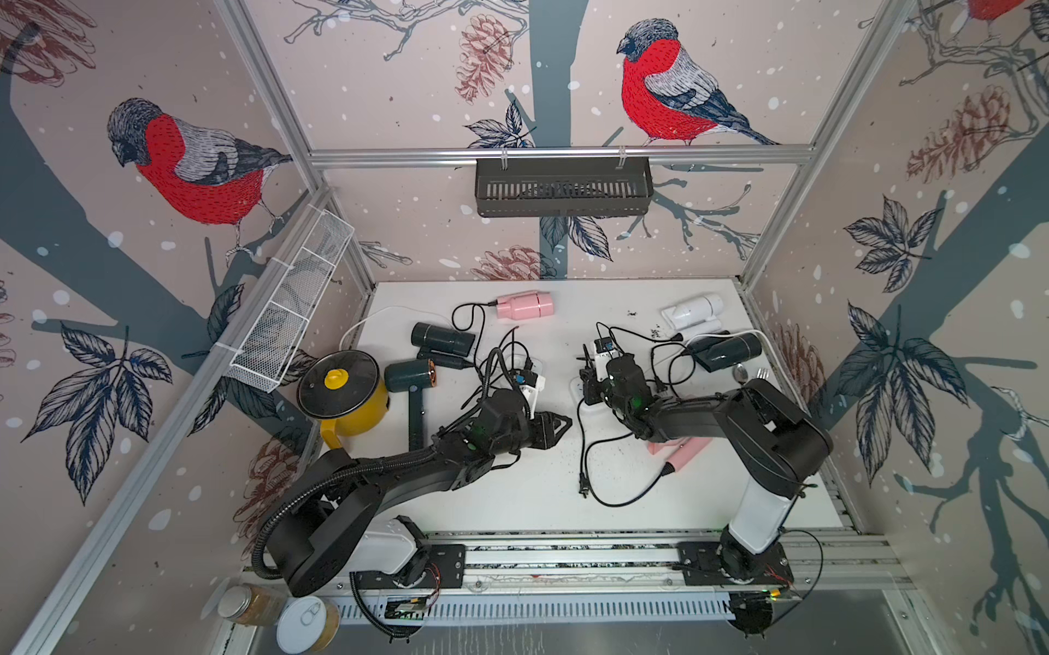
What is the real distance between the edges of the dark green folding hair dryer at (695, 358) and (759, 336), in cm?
17.7
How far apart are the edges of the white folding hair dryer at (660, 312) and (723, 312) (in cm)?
17.2
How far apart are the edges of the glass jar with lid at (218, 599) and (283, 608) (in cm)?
10.4
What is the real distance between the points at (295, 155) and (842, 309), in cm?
125.1
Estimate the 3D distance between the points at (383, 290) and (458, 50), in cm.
69.9
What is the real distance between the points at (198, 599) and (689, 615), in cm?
84.1
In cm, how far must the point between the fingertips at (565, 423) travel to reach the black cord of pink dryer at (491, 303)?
45.7
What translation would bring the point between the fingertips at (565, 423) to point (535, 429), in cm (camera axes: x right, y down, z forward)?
-6.2, -1.2, -8.4
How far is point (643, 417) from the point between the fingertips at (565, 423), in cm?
18.2
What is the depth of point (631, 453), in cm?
89.0
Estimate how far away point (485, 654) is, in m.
0.668
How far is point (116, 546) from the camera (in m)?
0.473
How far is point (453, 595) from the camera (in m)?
0.716
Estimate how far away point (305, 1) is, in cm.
73.5
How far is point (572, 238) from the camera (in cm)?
117.3
